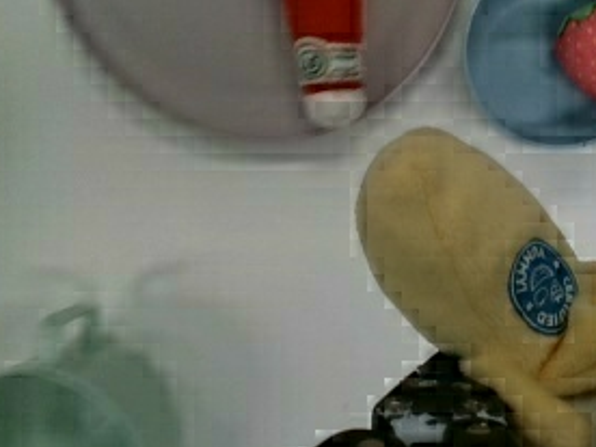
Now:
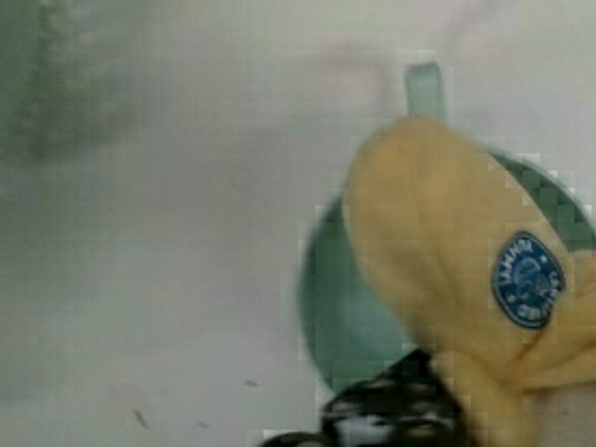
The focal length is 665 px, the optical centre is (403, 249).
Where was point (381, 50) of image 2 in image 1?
out of view
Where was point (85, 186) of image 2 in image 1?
out of view
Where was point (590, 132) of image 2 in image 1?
out of view
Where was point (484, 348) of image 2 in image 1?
moved
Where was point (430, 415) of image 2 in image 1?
on the gripper
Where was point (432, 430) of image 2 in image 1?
on the gripper
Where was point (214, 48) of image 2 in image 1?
out of view
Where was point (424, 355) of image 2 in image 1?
on the gripper
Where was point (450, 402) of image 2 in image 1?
on the gripper
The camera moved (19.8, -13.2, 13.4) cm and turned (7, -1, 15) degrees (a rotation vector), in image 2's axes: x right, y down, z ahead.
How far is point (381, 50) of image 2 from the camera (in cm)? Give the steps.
Same point in image 1: out of view, so can't triangulate
Depth by eye ~ 33.6 cm
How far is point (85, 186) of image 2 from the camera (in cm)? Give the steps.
Same point in image 1: out of view, so can't triangulate
Depth by eye ~ 33.0 cm
